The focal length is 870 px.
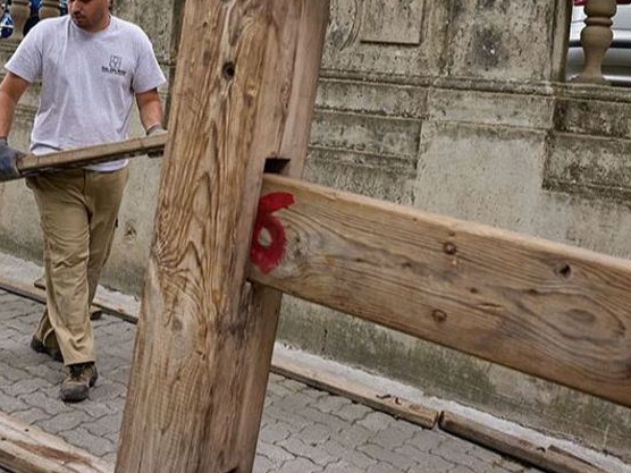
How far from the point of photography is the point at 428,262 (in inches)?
71.1

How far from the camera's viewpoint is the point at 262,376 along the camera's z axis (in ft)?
7.21

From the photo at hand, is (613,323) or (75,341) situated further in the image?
(75,341)

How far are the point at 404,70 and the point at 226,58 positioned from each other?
10.2 ft

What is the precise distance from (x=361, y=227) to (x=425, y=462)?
8.06ft

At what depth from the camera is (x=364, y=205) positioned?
1891 millimetres

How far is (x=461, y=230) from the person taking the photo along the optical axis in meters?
1.78

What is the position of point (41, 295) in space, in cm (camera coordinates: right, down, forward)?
(-184, 40, 580)

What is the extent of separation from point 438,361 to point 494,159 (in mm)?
1144

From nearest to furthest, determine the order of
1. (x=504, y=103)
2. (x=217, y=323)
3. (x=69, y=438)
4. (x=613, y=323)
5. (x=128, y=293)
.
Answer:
(x=613, y=323) → (x=217, y=323) → (x=69, y=438) → (x=504, y=103) → (x=128, y=293)

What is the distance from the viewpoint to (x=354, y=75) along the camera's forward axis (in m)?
5.16

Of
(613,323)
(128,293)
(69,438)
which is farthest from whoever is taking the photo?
(128,293)

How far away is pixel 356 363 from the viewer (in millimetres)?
5102

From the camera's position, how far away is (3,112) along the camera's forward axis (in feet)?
14.4

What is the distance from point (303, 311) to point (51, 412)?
168 centimetres

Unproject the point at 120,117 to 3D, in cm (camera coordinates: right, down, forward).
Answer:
(-103, -63, 461)

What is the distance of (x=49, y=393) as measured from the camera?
4377mm

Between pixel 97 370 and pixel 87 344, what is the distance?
0.90 feet

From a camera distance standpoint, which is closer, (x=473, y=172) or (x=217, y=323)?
(x=217, y=323)

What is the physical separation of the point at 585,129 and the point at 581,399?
4.50ft

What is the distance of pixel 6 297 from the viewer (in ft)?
19.3

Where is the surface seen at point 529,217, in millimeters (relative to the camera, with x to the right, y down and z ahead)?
(1130, -102, 4645)

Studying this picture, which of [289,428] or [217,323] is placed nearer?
[217,323]
